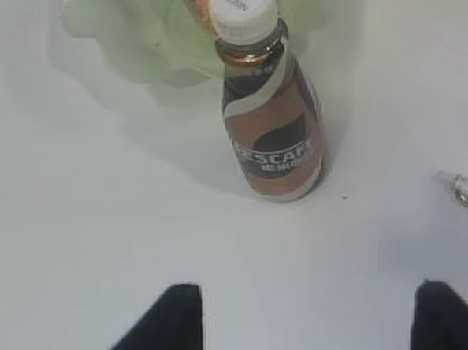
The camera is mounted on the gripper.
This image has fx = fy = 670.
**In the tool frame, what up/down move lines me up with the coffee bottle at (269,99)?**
Go 0.028m down.

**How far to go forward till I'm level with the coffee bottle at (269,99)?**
Looks like 0.240m.

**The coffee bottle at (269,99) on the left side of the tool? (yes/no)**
yes

